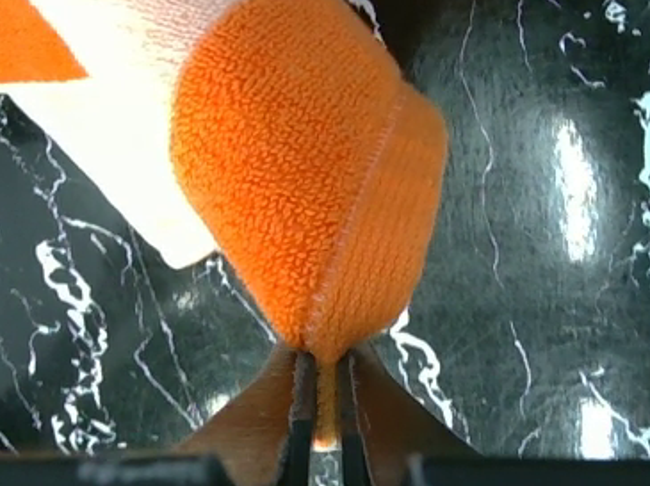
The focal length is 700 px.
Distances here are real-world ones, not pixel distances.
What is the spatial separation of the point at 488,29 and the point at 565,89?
3.6 centimetres

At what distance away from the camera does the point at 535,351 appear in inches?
12.12

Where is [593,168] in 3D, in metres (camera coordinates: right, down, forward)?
(0.102, -0.028, 0.262)

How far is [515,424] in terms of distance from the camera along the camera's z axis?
33.0 cm

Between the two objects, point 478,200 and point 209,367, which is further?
point 209,367

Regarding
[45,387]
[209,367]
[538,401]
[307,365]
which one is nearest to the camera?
[307,365]

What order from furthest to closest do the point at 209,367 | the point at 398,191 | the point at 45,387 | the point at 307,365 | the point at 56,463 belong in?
the point at 45,387 → the point at 209,367 → the point at 398,191 → the point at 307,365 → the point at 56,463

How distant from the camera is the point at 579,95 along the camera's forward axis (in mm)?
251

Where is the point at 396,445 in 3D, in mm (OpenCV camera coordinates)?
(8, 23, 81)

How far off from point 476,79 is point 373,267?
14.5 cm

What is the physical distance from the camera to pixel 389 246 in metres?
0.143

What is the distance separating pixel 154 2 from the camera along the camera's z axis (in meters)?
0.163

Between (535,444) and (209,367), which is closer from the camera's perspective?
(535,444)

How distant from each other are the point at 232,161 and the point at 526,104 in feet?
0.498

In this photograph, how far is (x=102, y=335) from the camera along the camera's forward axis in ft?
1.251

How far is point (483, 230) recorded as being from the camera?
28.8 cm

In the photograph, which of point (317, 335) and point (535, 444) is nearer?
point (317, 335)

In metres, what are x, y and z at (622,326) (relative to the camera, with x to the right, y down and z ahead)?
(0.125, 0.035, 0.290)

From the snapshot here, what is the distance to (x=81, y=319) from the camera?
1.247 feet

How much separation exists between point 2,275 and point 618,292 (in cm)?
31.2

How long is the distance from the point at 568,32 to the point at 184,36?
0.147 metres

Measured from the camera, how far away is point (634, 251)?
27.3 centimetres

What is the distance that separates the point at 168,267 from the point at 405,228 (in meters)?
0.219
